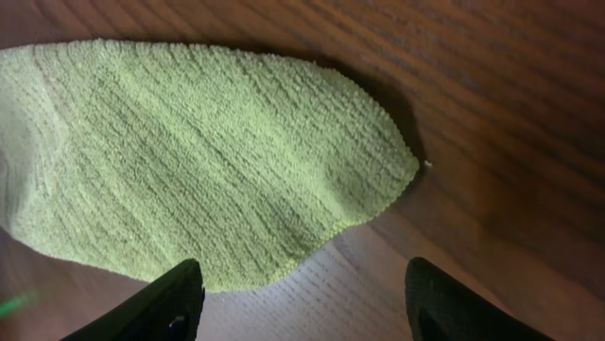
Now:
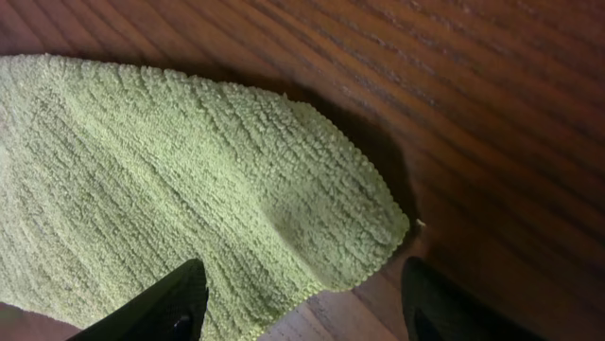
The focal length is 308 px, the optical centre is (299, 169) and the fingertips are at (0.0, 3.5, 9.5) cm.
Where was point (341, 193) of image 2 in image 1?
[364, 137]
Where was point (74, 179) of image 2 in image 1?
[128, 145]
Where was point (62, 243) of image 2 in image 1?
[118, 202]
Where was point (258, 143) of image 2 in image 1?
[295, 100]
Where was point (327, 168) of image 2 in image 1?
[352, 117]
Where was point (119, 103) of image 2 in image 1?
[172, 75]
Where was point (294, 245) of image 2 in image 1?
[324, 186]
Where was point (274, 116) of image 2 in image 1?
[307, 78]
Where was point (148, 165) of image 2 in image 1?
[195, 129]
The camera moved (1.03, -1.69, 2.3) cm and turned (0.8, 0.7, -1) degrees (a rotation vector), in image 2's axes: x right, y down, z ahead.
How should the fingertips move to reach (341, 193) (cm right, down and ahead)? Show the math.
Match in image 1: (364, 137)
Lens distortion: small
With the camera's turn undone = (364, 137) rotated by (-0.8, -0.7, 1) degrees = (361, 143)
Shift in y = 143 - 193 = -50 px
Pixels from centre = 143 - 169 = -26 px
Depth = (focal length × move down - pixels from centre × move ahead) / shift = (308 × (-1.69) - (-26) × 2.3) / (-50) = (-520.52 - (-59.8)) / (-50) = -460.72 / (-50) = 9.2 cm
Right of the camera = (x - centre x) × depth / focal length = (341 - 299) × 9.2 / 308 = 1.3 cm
Down from the camera = (y - centre y) × depth / focal length = (193 - 169) × 9.2 / 308 = 0.7 cm
Offset = (right, down, depth) - fingertips = (1.3, 0.7, 9.2) - (0.0, 3.5, 9.5) = (1.3, -2.8, -0.3) cm
Would the fingertips close on that exact spot? no
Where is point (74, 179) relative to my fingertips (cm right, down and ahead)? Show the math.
Match in image 1: (128, 145)
Lens distortion: small
With the camera's turn undone = (128, 145) rotated by (-0.8, -0.7, 1) degrees = (124, 146)
Shift in x = 124 - 74 = 50 px
Pixels from centre = 124 - 299 = -175 px
Depth = (focal length × move right - pixels from centre × move ahead) / shift = (308 × 1.03 - (-175) × 2.3) / 50 = (317.24 - (-402.5)) / 50 = 719.74 / 50 = 14.4 cm
Right of the camera ≈ -10.7 cm
Down from the camera ≈ 0.5 cm
Offset = (right, down, depth) - fingertips = (-10.7, 0.5, 14.4) - (0.0, 3.5, 9.5) = (-10.7, -3.0, 4.9) cm
Would the fingertips close on that exact spot? no
